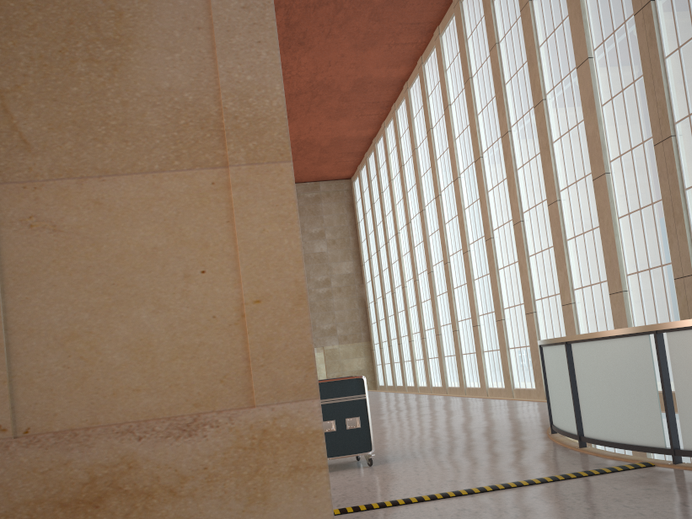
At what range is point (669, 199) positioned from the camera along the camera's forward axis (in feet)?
62.2

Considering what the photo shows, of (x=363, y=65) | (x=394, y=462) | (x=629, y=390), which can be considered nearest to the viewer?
(x=629, y=390)

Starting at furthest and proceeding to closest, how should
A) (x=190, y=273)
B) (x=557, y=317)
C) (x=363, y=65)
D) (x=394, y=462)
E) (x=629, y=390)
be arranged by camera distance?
(x=363, y=65) > (x=557, y=317) > (x=394, y=462) > (x=629, y=390) > (x=190, y=273)

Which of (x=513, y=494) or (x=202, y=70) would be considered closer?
(x=202, y=70)

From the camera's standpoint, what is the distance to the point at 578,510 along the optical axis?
284 inches

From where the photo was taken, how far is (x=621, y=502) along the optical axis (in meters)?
7.35

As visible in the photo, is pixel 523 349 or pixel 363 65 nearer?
pixel 523 349

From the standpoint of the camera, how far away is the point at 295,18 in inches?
1340

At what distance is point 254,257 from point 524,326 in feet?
79.6

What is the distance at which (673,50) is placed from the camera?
18678mm

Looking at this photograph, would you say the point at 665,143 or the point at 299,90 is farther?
the point at 299,90

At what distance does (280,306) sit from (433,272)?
35274 mm

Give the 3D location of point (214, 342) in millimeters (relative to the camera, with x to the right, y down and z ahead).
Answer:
(-1105, 699, 6252)

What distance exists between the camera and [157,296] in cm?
625

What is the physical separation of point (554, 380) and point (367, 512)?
5480 millimetres

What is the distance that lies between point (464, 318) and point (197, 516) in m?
31.5

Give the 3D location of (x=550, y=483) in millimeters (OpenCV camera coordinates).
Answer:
(2492, 2719, 8865)

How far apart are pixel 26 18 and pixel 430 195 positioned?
34.9m

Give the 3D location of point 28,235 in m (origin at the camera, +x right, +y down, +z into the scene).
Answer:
(-2.60, -0.19, 6.18)

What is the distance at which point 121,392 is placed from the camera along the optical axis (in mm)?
6076

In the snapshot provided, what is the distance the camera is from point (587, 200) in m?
23.4

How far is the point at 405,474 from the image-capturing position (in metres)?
11.0

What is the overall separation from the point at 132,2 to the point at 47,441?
12.4ft
